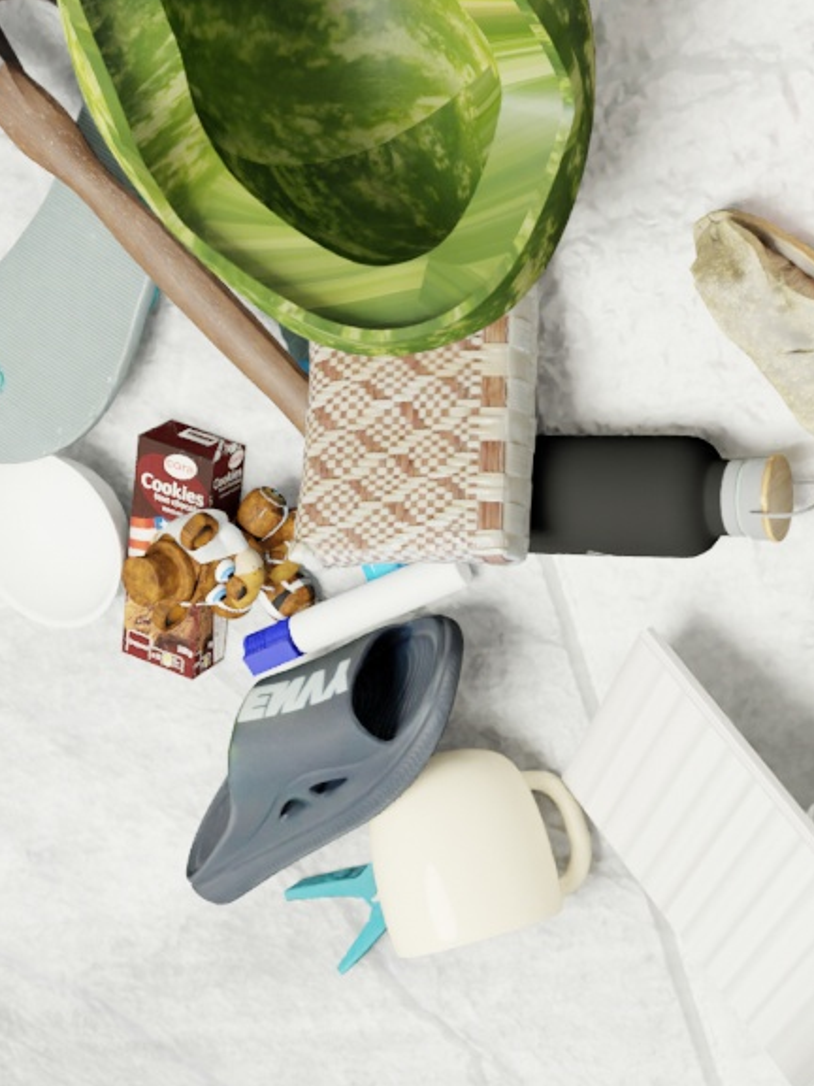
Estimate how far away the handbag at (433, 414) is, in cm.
86.0
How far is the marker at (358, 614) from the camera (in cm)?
94.9
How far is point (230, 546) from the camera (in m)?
0.911
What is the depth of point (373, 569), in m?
0.938
